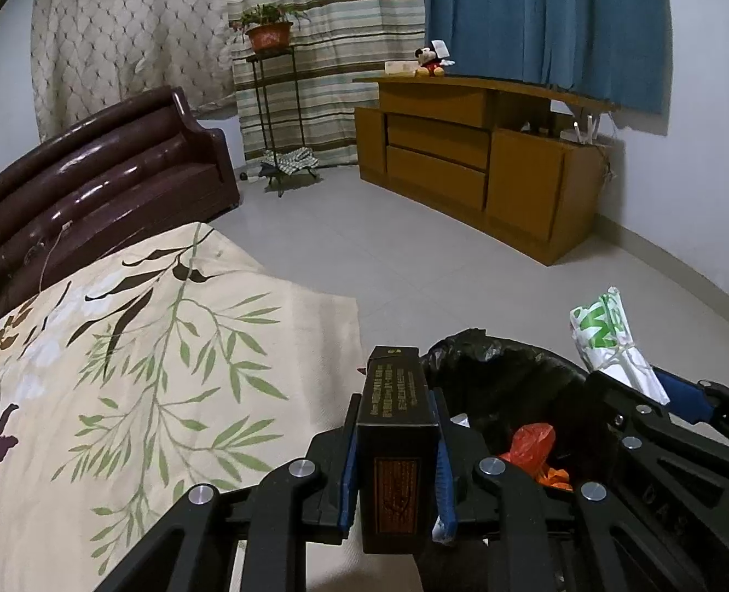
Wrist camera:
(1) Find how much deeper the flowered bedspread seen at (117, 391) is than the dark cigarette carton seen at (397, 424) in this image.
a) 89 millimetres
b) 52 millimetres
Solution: a) 89 millimetres
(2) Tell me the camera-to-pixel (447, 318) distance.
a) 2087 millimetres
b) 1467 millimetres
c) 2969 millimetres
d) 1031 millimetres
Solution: d) 1031 millimetres
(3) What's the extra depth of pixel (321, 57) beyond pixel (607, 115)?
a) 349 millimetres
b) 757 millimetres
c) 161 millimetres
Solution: b) 757 millimetres
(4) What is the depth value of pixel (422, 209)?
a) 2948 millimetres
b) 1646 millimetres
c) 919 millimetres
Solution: b) 1646 millimetres
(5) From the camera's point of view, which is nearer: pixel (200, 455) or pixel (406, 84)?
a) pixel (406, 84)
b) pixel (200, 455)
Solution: b) pixel (200, 455)
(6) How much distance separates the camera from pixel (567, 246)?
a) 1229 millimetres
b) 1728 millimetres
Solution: a) 1229 millimetres
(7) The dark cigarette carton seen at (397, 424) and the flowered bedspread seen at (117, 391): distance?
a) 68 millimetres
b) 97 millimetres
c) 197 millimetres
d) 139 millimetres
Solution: c) 197 millimetres
